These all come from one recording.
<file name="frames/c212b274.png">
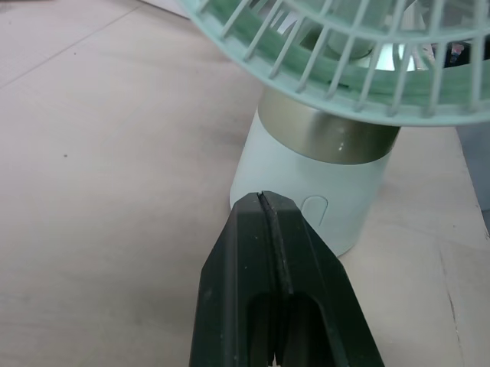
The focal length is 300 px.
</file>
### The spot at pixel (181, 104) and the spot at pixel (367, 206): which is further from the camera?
the spot at pixel (181, 104)

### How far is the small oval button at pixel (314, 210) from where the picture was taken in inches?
roughly 5.6 inches

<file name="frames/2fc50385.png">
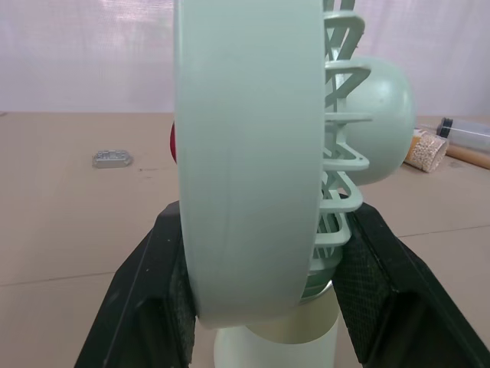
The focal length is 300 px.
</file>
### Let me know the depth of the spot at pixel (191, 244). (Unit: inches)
roughly 2.3 inches

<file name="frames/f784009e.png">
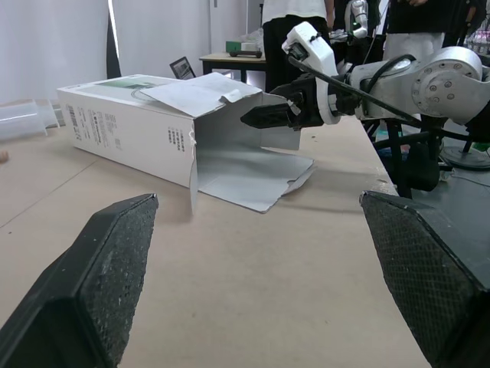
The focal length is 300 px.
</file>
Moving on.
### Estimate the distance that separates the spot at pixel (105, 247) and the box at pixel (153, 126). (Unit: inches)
roughly 11.5 inches

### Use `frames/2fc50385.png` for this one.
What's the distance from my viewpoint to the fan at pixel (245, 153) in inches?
roughly 2.2 inches

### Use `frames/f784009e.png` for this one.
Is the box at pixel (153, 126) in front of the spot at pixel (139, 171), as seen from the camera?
yep

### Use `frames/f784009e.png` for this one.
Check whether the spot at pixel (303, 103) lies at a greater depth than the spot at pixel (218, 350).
yep

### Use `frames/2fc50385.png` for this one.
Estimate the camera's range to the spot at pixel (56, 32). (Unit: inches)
roughly 21.4 inches

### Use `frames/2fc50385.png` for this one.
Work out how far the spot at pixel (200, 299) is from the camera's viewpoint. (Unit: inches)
roughly 2.6 inches

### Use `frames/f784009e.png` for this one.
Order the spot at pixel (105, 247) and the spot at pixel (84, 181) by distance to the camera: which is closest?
the spot at pixel (105, 247)

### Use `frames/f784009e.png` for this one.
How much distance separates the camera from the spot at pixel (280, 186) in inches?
roughly 13.9 inches

